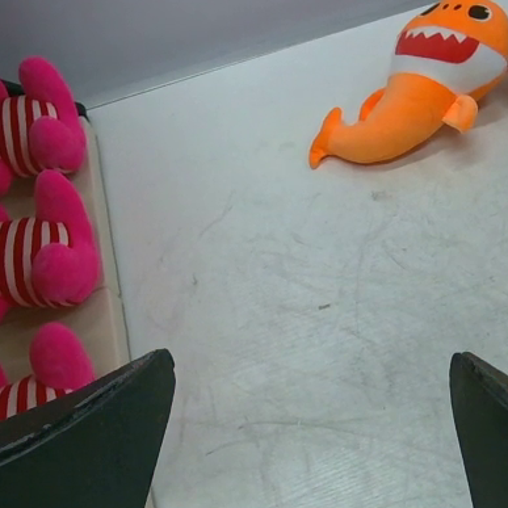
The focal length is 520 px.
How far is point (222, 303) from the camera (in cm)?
46.0
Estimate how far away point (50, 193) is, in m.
0.412
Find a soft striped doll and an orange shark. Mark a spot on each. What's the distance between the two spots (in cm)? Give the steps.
Soft striped doll: pixel (40, 260), depth ~ 37.2 cm
Orange shark: pixel (454, 47), depth ~ 46.7 cm
Gap in the image plane ~ 38.2 cm
Depth gap = 46.7 - 37.2 = 9.5 cm
Distance = sqrt(gap in the image plane**2 + depth gap**2) = sqrt(38.2**2 + 9.5**2) = 39.4 cm
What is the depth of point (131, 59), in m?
0.621
